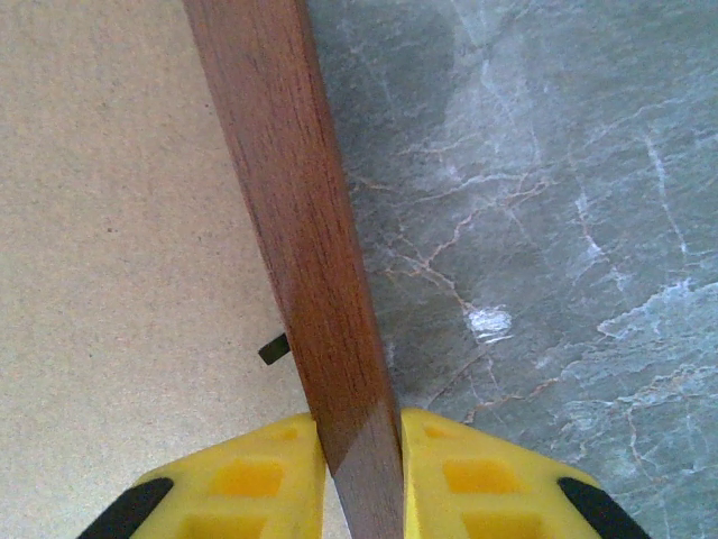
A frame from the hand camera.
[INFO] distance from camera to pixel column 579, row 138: 3.1 in
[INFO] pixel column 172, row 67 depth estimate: 3.0 in
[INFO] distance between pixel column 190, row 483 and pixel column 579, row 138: 3.4 in
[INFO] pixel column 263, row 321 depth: 3.7 in
